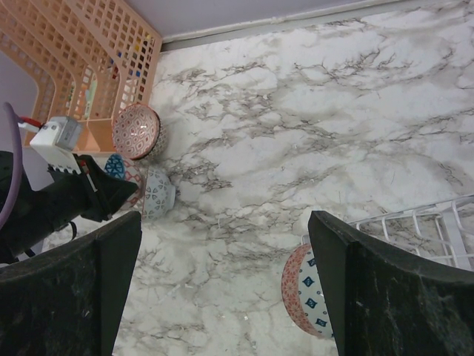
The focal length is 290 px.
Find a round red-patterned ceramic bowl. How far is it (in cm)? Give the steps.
Pixel: (301, 291)
Edge pixels: (292, 254), (312, 334)
Size in pixels = √((312 - 292)² + (334 - 254)²) = 82 px
True size ≈ 9.5 cm
Distance from the camera = focal length × true size / size in pixels = 290 × 9.5 / 82 = 33.6 cm
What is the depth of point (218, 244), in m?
0.547
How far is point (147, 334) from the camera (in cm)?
57.4
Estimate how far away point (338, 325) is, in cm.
10.9
